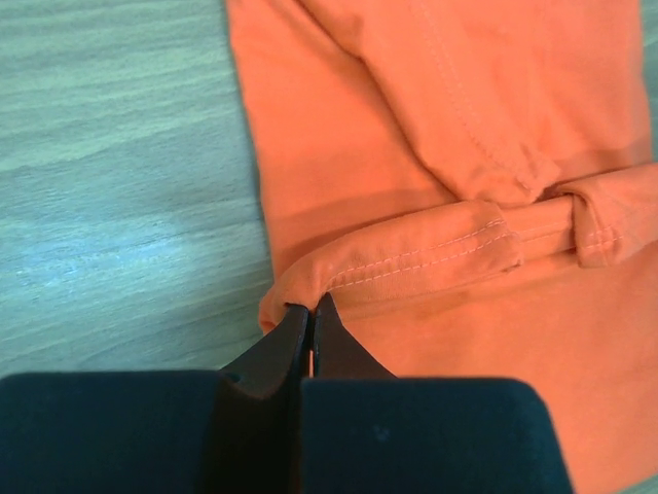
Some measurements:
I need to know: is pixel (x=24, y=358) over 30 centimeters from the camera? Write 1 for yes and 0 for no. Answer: 0
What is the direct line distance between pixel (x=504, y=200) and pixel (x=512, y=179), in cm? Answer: roughly 1.0 centimeters
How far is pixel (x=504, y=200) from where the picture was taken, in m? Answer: 0.175 meters.
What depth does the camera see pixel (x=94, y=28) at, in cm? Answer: Maybe 15.2 centimeters.
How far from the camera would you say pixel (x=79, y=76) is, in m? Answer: Roughly 0.151 meters.
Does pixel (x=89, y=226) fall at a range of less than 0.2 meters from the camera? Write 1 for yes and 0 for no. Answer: 1
